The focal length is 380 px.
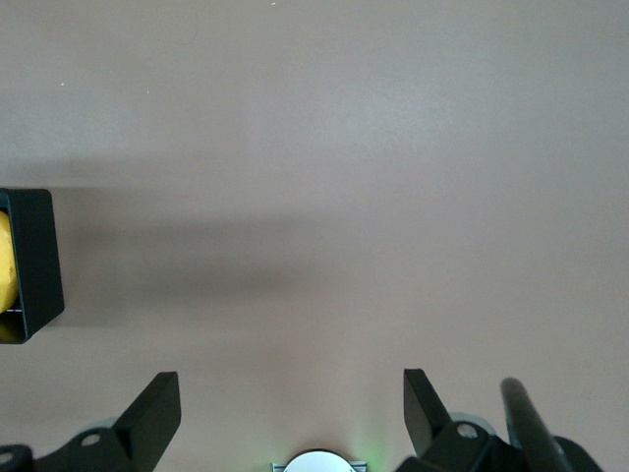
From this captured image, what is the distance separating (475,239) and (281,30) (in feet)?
1.499

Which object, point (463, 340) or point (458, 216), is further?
point (463, 340)

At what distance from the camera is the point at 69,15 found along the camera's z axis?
582mm

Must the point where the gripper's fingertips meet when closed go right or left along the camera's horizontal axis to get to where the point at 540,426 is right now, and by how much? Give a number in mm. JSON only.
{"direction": "right", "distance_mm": 91}

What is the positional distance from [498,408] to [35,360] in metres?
0.873

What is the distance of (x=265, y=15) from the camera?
575 millimetres

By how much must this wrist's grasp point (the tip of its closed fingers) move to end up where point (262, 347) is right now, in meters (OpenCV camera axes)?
(-0.087, 0.140, 0.527)

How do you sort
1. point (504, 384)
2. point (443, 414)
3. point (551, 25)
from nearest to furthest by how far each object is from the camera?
point (443, 414) → point (504, 384) → point (551, 25)

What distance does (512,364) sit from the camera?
684 mm

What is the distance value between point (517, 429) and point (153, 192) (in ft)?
2.056

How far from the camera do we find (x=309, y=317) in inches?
26.60

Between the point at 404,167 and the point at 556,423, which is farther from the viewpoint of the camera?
the point at 556,423

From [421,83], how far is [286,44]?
217 millimetres

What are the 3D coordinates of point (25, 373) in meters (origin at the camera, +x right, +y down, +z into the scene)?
(-0.553, 0.257, 0.714)

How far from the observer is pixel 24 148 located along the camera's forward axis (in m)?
0.626

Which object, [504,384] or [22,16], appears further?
[22,16]

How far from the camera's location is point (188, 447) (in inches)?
29.12

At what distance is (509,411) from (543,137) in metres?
0.575

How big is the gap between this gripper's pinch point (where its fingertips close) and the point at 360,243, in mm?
492

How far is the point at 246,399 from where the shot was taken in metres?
0.714

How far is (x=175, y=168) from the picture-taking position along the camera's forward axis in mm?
627

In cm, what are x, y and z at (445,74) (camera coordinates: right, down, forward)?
(20.0, -25.3, 58.7)

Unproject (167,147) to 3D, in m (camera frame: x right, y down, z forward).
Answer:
(-0.245, -0.148, 0.620)

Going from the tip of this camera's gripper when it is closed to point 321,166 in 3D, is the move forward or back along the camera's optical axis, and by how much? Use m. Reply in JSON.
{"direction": "forward", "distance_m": 0.457}

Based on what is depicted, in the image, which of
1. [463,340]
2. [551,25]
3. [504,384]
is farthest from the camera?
[463,340]

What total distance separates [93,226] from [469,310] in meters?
0.668

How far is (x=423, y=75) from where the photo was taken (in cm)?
58.8
